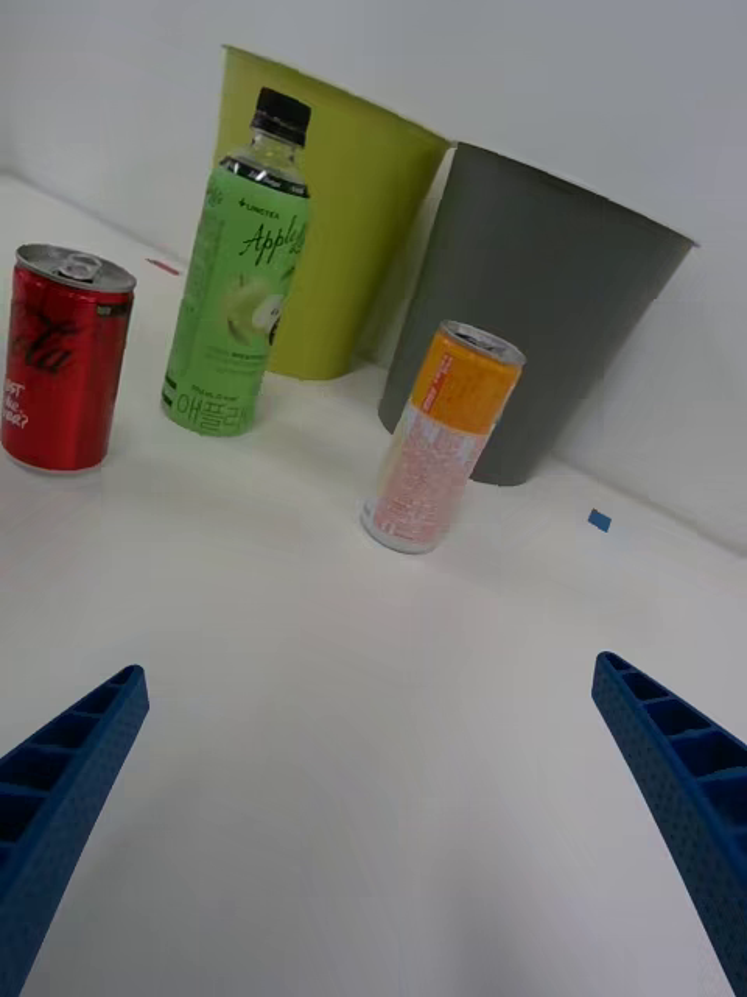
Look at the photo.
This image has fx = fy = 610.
How much is the width of the tall bottle at pixel (249,237)? -> Around 59 millimetres
What's your best estimate of how long the tall bottle at pixel (249,237) is? -> Around 205 millimetres
Which one is closer to the lens, the can at pixel (69,327) or the gray bin at pixel (568,282), in this image? -> The can
Let me check the distance from the can at pixel (69,327) to the gray bin at pixel (568,282). -> Around 319 millimetres
